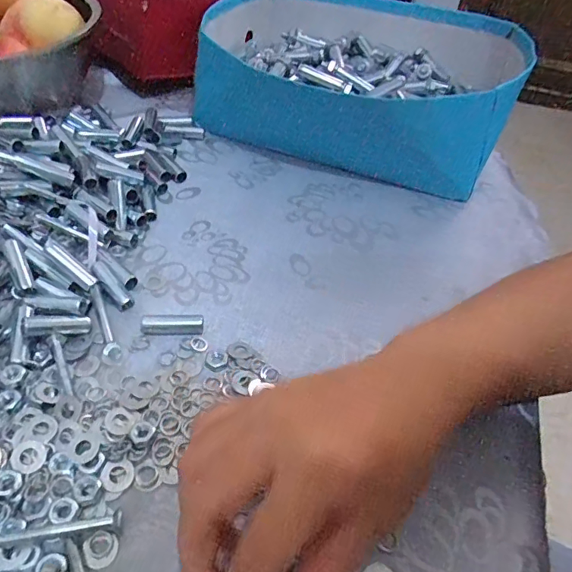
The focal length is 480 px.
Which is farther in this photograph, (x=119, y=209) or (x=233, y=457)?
(x=119, y=209)

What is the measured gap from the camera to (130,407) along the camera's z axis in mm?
263

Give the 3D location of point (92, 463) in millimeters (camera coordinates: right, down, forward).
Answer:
(-99, 90, 238)

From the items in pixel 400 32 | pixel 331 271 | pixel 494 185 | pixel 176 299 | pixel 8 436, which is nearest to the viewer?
pixel 8 436

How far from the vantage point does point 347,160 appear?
1.465 ft

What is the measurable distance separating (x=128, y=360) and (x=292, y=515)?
0.523 ft

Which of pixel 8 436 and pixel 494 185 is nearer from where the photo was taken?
pixel 8 436

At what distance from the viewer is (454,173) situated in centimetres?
42.6

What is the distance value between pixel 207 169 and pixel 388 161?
165mm

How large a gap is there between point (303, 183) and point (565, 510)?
3.335 ft

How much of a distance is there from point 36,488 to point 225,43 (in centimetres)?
46.1

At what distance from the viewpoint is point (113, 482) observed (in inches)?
9.31

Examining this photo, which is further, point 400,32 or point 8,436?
point 400,32

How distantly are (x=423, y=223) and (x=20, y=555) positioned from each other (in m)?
0.354

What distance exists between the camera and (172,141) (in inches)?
18.01

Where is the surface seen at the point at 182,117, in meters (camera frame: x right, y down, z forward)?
(-0.108, -0.175, 0.489)

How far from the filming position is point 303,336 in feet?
1.017

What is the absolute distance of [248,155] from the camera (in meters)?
0.463

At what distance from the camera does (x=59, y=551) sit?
0.213 metres

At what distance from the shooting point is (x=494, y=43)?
497 millimetres

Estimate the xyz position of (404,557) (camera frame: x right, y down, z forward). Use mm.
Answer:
(55, 127, 228)

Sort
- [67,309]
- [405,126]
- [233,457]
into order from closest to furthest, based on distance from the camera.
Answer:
1. [233,457]
2. [67,309]
3. [405,126]

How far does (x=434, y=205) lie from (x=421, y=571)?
294 mm
